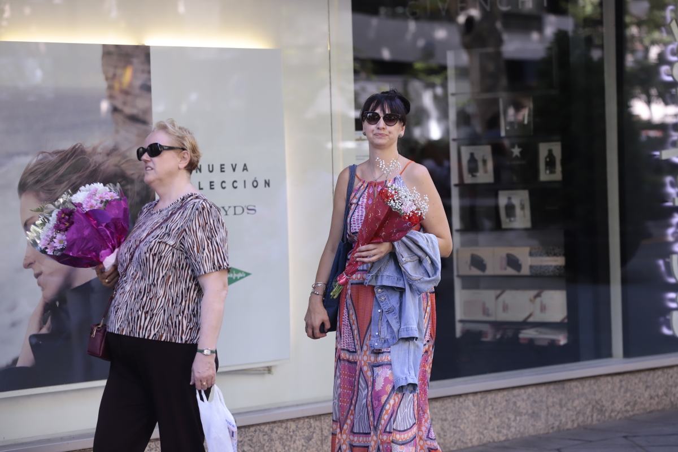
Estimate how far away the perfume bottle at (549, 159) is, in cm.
1468.0
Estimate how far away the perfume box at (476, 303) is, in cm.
1487.5
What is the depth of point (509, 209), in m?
14.91
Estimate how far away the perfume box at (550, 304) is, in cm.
1471.9
